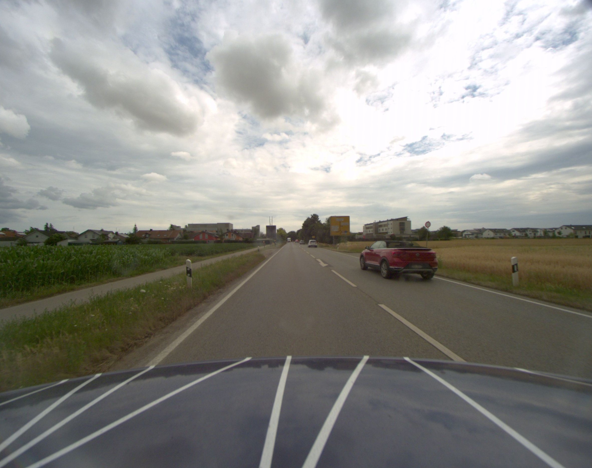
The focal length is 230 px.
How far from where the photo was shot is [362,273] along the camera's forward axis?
11051 millimetres

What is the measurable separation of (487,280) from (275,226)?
38735mm

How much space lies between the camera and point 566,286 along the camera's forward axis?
273 inches

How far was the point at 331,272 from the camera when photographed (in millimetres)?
10952

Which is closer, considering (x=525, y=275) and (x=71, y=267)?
(x=525, y=275)

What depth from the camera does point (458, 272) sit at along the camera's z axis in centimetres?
646

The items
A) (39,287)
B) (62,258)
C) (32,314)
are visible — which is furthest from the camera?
(62,258)

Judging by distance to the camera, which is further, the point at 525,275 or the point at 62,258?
the point at 62,258

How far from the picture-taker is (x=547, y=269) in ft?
27.8

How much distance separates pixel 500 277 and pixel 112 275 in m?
17.7

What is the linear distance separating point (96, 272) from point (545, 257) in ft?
70.4

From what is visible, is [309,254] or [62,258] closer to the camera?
[62,258]

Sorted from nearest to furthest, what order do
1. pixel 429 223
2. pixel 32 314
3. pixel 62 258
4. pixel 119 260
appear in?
1. pixel 32 314
2. pixel 62 258
3. pixel 119 260
4. pixel 429 223

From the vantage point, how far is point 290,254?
80.3 feet

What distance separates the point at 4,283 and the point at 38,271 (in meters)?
1.03

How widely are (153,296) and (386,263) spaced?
7.53 metres

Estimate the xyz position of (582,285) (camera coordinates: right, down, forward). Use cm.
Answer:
(803, 144, 659)

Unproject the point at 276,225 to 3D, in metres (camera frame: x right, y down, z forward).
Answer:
(-3.89, -1.59, 45.35)

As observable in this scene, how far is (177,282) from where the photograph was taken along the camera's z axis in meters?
7.62

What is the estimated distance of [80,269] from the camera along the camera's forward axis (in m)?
9.65

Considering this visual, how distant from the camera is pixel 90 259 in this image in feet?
33.3

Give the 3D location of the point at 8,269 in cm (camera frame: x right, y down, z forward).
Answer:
(-967, 120, 736)

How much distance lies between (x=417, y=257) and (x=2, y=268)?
44.9 ft
